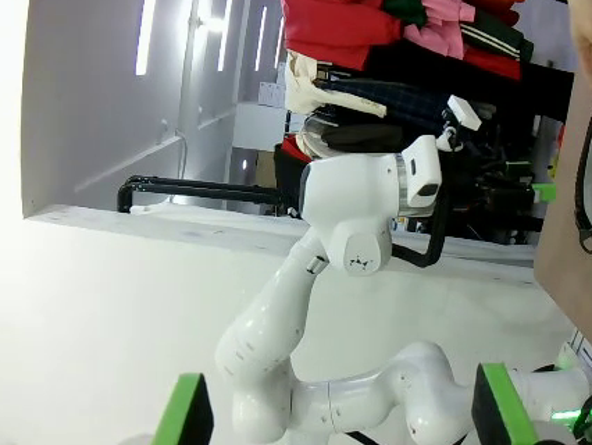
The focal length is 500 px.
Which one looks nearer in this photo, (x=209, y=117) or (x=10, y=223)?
(x=10, y=223)

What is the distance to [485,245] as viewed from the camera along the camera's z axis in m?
2.33

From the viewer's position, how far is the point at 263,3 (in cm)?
586.0

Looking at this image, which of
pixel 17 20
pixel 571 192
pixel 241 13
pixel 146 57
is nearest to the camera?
pixel 571 192

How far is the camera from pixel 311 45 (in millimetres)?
1839

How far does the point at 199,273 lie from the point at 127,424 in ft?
2.81

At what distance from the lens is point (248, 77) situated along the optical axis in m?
6.11

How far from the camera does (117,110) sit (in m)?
2.80

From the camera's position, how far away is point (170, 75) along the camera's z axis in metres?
3.59

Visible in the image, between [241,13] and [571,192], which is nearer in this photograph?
[571,192]

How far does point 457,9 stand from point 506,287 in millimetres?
1119

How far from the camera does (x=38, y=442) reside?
7.112 feet

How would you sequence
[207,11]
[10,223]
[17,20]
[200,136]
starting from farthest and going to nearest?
1. [200,136]
2. [207,11]
3. [10,223]
4. [17,20]

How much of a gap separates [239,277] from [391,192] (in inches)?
53.45

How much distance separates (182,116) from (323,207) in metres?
3.62

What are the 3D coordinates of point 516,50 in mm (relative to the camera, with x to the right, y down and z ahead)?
(818, -654, 1698)

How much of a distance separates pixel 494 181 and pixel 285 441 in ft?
6.29

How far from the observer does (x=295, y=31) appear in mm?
1847

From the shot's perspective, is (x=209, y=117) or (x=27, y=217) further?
(x=209, y=117)

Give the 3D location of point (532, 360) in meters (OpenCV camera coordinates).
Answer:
(1.049, 0.617, 2.015)

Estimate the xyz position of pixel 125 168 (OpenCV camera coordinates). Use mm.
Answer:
(-1061, -334, 3011)

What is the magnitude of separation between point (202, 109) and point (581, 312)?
4.18 m

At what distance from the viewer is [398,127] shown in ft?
6.12
